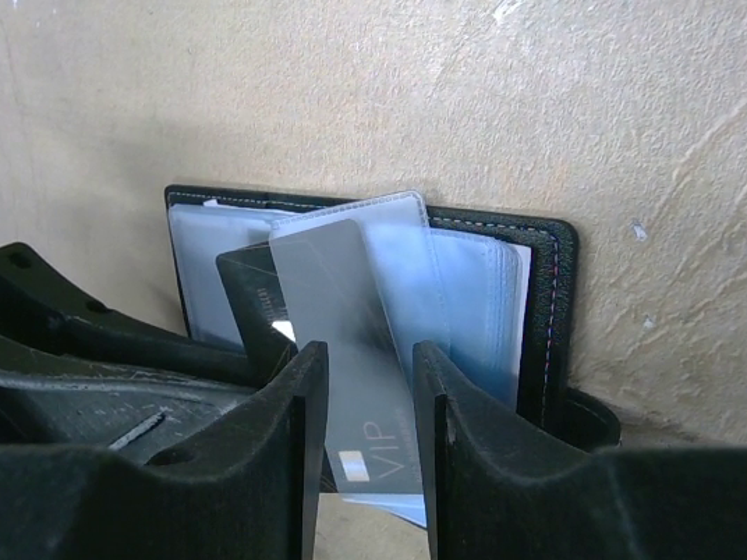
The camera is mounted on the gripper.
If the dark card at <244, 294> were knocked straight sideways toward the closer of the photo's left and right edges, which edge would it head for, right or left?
left
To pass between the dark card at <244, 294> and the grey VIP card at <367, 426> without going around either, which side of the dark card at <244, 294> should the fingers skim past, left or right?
right
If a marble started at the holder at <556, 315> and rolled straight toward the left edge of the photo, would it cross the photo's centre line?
yes
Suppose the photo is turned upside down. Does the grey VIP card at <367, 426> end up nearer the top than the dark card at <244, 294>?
yes
